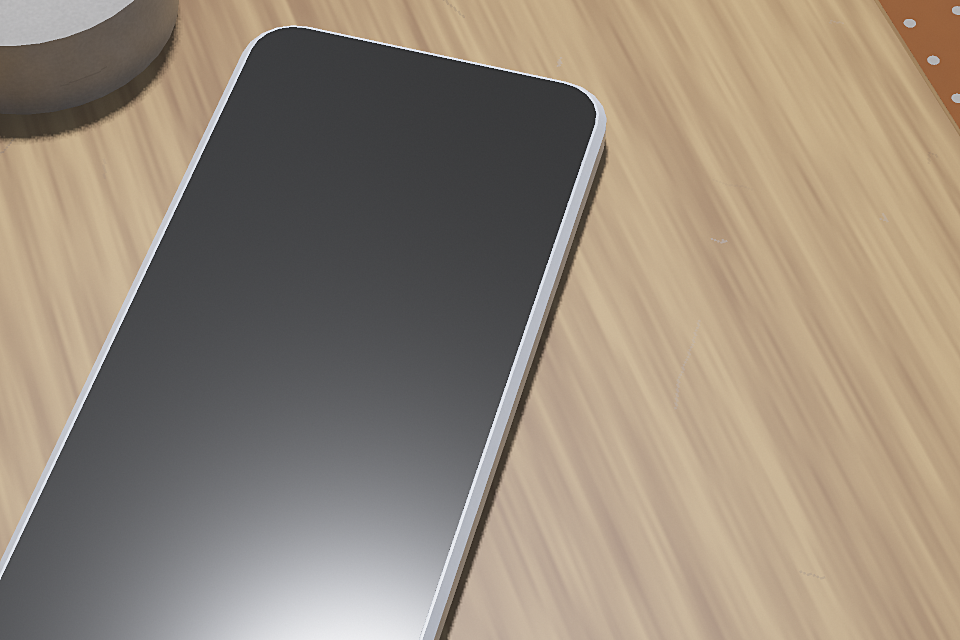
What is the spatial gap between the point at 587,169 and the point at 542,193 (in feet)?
0.035

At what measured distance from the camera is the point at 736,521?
38.7cm

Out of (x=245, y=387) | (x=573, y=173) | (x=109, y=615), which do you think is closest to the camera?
(x=109, y=615)

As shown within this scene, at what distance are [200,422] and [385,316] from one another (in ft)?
0.125

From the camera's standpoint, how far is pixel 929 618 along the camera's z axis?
1.233ft

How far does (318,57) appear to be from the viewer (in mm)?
439

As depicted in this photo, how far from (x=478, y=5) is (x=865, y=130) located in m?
0.081

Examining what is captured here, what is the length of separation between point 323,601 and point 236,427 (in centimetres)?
3.7

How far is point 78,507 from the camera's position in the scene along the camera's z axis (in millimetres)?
378

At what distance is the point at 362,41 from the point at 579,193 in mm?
55

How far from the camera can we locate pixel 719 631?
0.374m

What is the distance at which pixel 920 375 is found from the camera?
0.405 meters

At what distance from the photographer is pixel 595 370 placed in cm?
40.5

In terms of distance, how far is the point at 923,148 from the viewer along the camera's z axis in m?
0.437

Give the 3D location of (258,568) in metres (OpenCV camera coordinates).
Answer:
(-0.036, 0.040, 0.371)

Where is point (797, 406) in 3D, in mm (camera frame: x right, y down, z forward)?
(56, 15, 401)

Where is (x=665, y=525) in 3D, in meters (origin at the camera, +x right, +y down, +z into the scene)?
(0.031, 0.035, 0.386)

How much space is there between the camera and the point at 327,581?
14.57 inches

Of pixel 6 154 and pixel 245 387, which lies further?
pixel 6 154

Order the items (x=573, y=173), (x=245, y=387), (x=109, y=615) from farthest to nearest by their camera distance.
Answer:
1. (x=573, y=173)
2. (x=245, y=387)
3. (x=109, y=615)

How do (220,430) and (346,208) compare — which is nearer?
(220,430)
